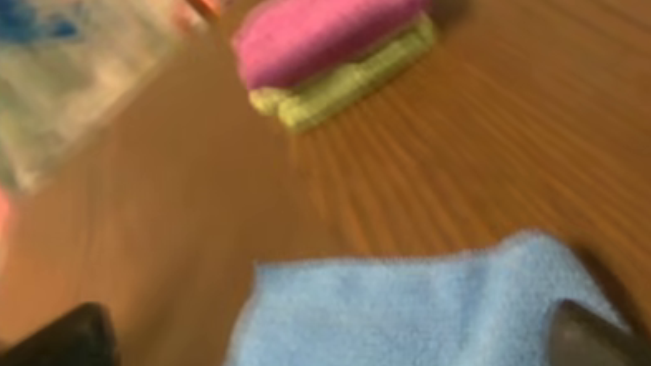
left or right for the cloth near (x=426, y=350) right
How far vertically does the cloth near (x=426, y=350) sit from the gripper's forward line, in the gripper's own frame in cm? 11.6 cm down
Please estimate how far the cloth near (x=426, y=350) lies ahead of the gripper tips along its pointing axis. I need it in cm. 11.3 cm
